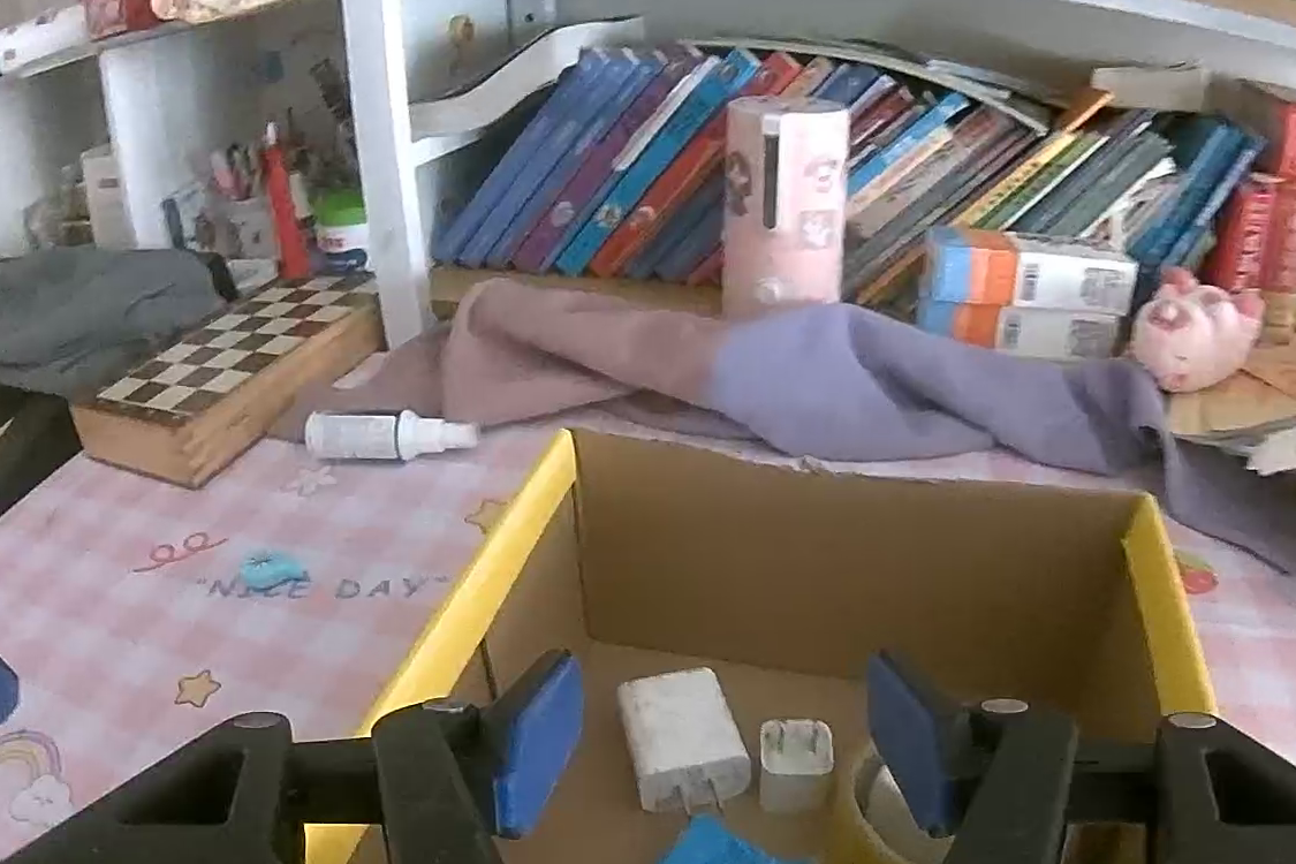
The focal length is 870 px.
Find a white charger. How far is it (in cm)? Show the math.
Location: (682, 734)
Opposite edges: (629, 754), (737, 728)
Size in the image = sqrt((737 - 629)^2 + (754 - 728)^2) = 111 px
Actual size ≈ 4.4 cm
Depth = focal length * actual size / size in the image = 870 * 4.4 / 111 = 34.5 cm
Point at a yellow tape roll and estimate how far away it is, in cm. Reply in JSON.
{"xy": [870, 806], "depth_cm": 28.8}
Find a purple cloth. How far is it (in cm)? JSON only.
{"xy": [865, 388], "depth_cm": 56.2}
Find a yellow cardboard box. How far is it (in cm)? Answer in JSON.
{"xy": [853, 538], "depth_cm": 35.0}
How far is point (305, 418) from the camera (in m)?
0.59
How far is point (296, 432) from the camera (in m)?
0.58
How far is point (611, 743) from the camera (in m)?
0.36
